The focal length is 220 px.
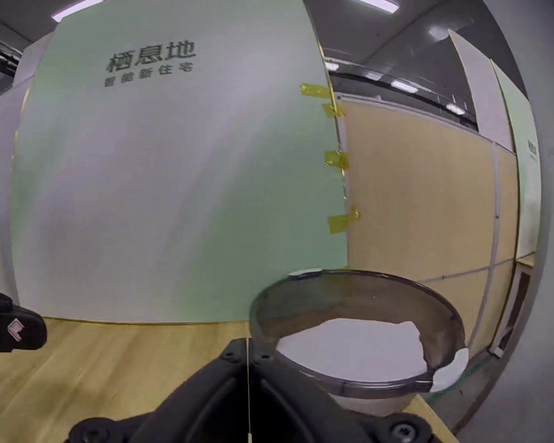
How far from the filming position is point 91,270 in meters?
0.466

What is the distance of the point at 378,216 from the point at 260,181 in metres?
0.393

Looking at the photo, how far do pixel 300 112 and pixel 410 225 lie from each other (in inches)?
20.72

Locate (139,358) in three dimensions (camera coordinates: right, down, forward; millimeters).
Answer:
(-296, 298, 360)

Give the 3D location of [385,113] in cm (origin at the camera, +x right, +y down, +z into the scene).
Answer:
(38.8, -38.1, 67.7)

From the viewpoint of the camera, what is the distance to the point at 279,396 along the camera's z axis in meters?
0.060

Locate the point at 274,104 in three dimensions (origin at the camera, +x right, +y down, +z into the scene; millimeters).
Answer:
(-1, -333, 587)

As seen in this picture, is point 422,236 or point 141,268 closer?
point 141,268

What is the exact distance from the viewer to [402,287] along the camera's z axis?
17.32 inches

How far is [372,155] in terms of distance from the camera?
0.666 metres

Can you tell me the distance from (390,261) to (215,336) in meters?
0.605

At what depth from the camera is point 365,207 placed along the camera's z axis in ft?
2.164

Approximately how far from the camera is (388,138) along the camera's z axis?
678 mm

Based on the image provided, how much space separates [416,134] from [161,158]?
2.803 ft

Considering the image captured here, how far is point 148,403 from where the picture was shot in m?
0.248

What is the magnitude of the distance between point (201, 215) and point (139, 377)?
0.403m

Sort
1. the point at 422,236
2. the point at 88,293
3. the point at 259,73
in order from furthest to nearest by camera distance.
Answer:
the point at 422,236 > the point at 259,73 > the point at 88,293

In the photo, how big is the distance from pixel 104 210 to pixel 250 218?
40.4 cm

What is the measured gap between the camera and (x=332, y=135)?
61.9 cm

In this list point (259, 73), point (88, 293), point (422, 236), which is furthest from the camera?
point (422, 236)

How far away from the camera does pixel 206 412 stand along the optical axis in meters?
0.050

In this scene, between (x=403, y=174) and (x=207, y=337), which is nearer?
(x=207, y=337)
